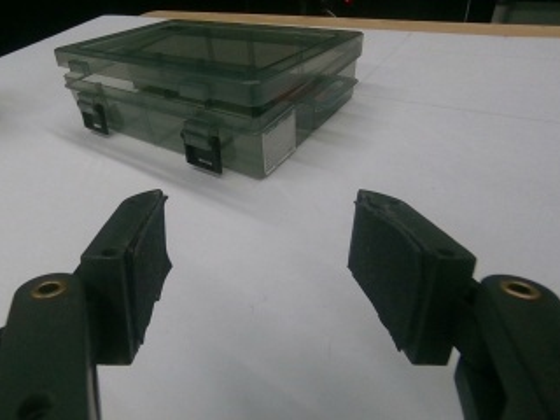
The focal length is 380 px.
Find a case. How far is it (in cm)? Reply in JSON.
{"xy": [207, 88], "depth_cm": 20.9}
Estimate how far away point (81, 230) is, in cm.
21.8
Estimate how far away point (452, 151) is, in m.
0.224
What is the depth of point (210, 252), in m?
0.189
